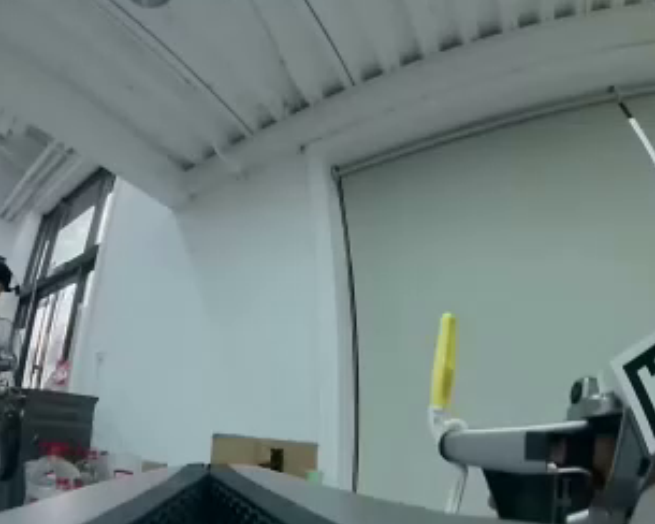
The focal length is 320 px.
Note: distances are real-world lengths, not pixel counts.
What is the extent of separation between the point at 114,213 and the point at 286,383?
264.9cm

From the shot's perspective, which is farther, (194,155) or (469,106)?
(194,155)

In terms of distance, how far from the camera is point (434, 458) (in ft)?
4.685

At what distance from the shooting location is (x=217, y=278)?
6.592 ft

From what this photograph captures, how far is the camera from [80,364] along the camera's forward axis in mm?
2258

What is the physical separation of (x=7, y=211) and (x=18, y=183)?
71.2cm

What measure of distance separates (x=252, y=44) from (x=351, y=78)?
617 mm

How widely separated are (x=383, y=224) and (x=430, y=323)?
0.621 metres

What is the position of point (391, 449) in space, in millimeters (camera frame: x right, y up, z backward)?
(363, -887, -1497)

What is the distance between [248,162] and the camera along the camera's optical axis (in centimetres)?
219.8

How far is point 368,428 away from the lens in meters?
1.574

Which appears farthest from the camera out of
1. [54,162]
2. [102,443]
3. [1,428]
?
[54,162]

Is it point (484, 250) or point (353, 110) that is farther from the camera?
point (353, 110)

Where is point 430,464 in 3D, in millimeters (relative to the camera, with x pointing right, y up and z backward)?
(540, -911, -1420)

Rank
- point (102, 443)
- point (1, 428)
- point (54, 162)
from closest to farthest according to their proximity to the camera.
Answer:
point (1, 428) < point (102, 443) < point (54, 162)

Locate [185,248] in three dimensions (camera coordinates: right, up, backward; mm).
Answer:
(-1023, 121, -2228)

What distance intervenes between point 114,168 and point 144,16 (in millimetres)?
1056

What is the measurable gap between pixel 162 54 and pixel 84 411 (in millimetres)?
2282

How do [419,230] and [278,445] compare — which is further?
[419,230]

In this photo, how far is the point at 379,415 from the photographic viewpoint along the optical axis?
1.585m

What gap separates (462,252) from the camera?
1768 millimetres

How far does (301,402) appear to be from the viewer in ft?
4.981

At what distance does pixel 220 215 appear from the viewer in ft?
7.258
